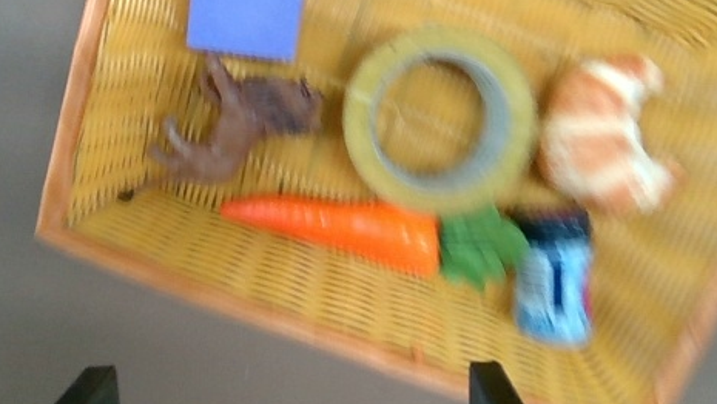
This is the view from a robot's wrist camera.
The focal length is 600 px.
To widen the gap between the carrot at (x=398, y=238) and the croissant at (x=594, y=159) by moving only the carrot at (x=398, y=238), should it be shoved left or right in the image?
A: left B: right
A: left
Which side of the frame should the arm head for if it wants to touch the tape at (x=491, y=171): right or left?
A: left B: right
B: right
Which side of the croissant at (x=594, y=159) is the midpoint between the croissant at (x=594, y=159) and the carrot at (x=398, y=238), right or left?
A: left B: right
A: left
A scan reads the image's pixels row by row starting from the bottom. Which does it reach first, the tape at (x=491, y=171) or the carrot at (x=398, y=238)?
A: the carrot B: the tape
A: the carrot
